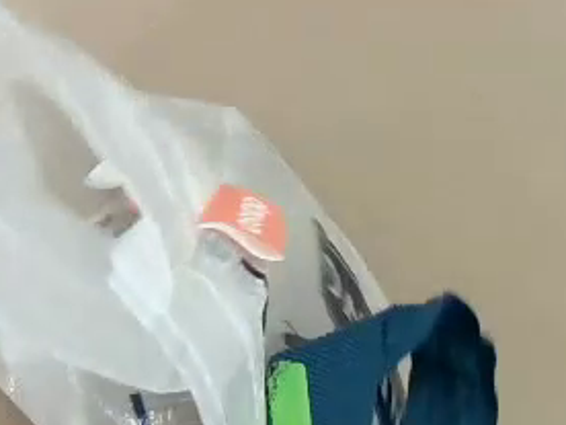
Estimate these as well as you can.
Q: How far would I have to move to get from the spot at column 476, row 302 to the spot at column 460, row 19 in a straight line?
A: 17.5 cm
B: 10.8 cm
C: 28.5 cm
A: A
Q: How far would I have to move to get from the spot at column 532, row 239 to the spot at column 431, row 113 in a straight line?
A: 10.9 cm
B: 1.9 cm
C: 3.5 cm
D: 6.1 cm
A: A
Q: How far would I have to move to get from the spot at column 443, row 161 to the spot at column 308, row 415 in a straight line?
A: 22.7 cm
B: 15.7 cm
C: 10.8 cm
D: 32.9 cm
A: D
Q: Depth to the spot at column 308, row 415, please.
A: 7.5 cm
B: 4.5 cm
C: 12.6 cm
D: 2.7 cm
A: C
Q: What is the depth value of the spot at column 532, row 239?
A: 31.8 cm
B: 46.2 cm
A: B
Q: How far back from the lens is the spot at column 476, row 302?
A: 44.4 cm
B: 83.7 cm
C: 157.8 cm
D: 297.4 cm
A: A
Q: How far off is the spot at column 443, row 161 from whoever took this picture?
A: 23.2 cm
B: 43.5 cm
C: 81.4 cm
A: B
